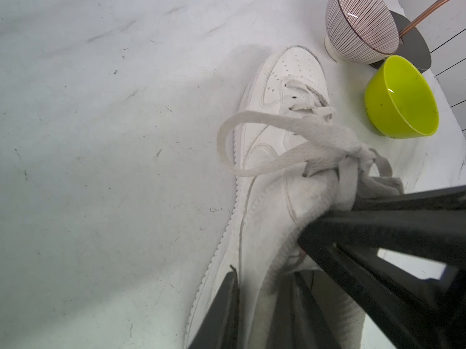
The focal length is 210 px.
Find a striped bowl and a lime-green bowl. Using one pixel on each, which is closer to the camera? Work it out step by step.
Striped bowl: pixel (352, 0), depth ≈ 30.3 cm
Lime-green bowl: pixel (396, 110), depth ≈ 25.7 cm
Depths: 25.7 < 30.3
Answer: lime-green bowl
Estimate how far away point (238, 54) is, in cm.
23.0
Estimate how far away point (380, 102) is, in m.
0.272
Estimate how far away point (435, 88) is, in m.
0.455
